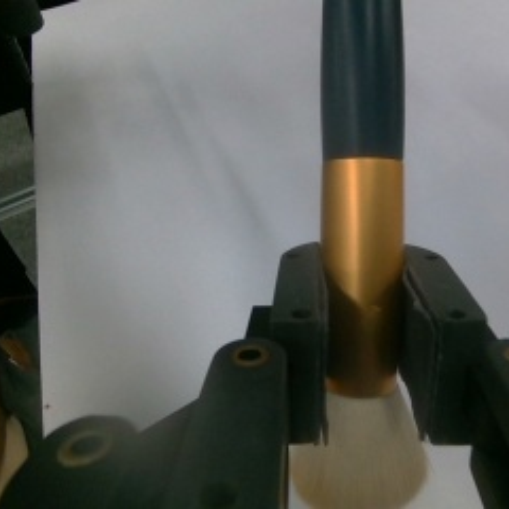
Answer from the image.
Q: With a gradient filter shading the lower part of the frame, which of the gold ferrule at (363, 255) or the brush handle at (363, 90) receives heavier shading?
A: the gold ferrule
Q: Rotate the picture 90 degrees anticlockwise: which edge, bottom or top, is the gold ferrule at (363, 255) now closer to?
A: top
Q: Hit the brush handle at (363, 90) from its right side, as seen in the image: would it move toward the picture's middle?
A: yes
